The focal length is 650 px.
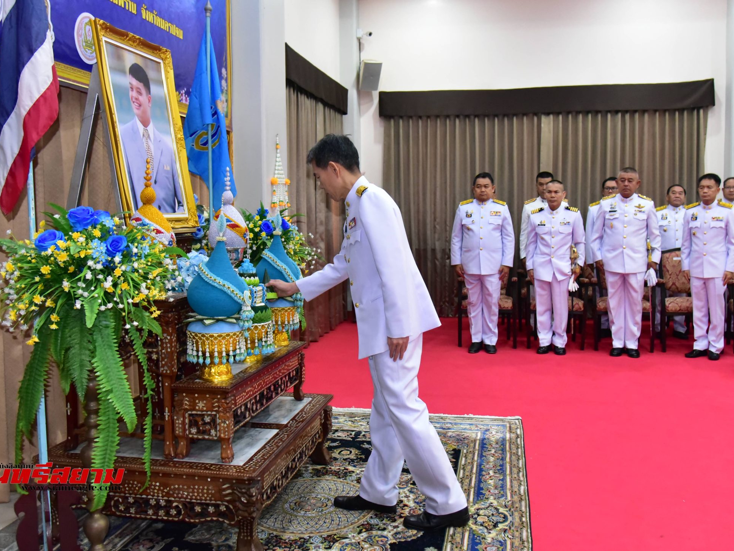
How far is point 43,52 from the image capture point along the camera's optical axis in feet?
7.50

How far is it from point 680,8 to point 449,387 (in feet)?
18.8

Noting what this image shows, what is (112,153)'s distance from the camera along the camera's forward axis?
8.91 ft

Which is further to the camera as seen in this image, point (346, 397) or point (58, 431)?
point (346, 397)

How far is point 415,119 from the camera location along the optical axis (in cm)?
805

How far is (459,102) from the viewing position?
786cm

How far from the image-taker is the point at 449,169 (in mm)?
8056

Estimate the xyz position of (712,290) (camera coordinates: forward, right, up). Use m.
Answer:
(5.62, 3.00, -0.13)

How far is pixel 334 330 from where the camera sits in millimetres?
7073

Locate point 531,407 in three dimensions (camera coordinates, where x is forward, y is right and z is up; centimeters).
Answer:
(413, 105, -84)

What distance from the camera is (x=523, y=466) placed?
3124 mm

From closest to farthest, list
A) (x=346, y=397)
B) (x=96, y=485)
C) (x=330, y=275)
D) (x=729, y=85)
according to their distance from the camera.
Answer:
(x=96, y=485)
(x=330, y=275)
(x=346, y=397)
(x=729, y=85)

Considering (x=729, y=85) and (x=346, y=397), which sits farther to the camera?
(x=729, y=85)

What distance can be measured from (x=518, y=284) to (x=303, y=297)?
405cm

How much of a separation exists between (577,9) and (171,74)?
6053 mm

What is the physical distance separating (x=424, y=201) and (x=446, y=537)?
19.7 ft

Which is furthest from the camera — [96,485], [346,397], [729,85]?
[729,85]

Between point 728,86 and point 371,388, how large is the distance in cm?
569

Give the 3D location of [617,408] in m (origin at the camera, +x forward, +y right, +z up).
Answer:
(4.07, 1.58, -0.84)

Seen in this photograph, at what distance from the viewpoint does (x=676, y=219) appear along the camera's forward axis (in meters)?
6.81

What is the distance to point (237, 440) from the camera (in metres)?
2.55

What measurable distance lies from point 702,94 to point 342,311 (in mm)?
4792

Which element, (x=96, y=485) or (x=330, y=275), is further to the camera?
(x=330, y=275)
